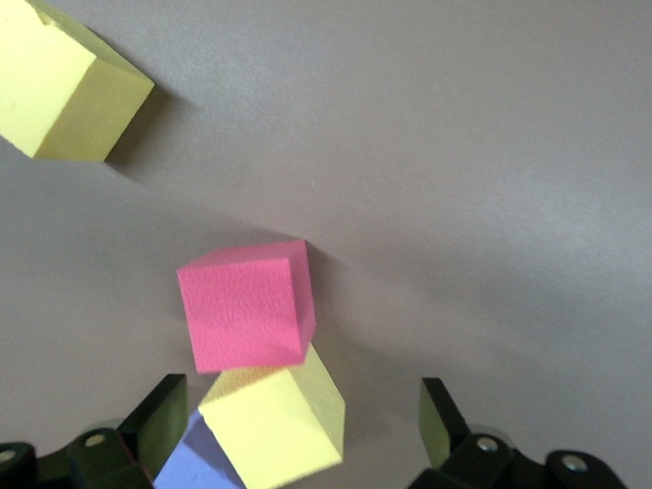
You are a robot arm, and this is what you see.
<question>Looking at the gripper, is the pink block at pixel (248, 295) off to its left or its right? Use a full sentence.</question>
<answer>To grasp the pink block at pixel (248, 295), the jaws have to slide left.</answer>
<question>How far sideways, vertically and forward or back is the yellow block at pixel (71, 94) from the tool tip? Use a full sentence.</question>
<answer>The three-part move needed to put the fingertips on the yellow block at pixel (71, 94) is 11.8 cm to the left, 13.6 cm up and 4.2 cm forward.</answer>
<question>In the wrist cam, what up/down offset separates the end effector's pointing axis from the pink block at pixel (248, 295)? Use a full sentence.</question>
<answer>To line the gripper up with the pink block at pixel (248, 295) in its own frame, it must move 3.4 cm up.</answer>
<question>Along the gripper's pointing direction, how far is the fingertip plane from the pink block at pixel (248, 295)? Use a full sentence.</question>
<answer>In the pointing direction, the distance still to close between the jaws and the pink block at pixel (248, 295) is 4.5 cm.</answer>
